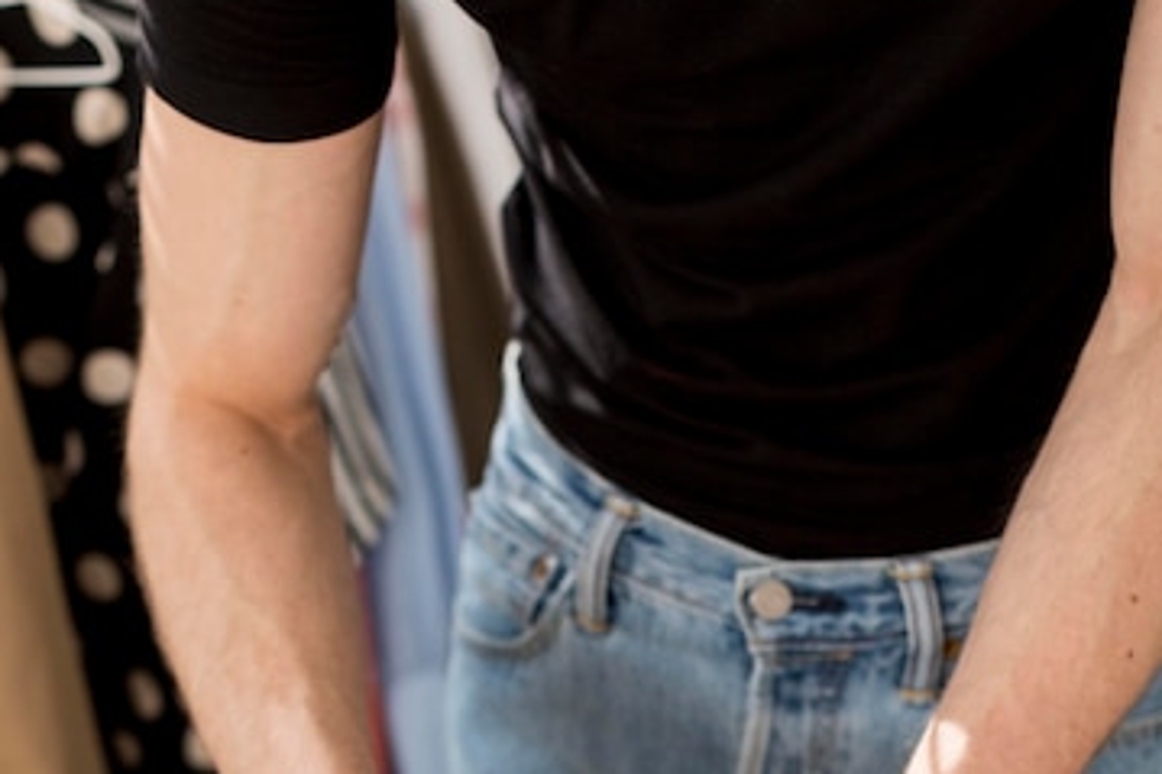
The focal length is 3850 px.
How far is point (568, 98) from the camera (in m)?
1.44
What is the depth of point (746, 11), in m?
1.38
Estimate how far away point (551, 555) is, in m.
1.58
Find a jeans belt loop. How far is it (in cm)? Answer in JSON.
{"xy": [920, 629], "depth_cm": 149.7}
